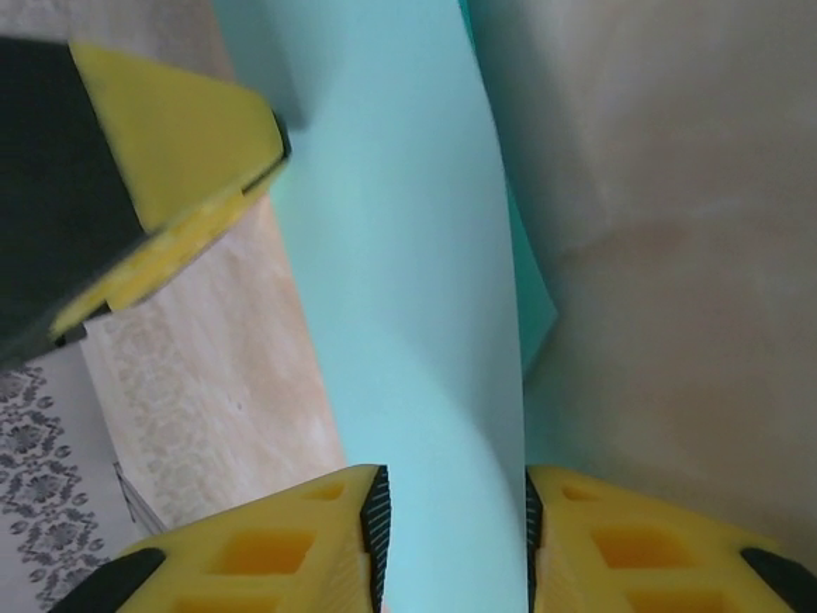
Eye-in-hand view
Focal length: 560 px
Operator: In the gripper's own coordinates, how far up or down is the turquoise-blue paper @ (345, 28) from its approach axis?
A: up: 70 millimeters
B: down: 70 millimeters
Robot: A
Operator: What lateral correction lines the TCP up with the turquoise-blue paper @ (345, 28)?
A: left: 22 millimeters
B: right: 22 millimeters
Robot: A
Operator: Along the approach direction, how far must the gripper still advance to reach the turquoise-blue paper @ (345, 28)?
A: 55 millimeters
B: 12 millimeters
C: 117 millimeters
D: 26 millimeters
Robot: A
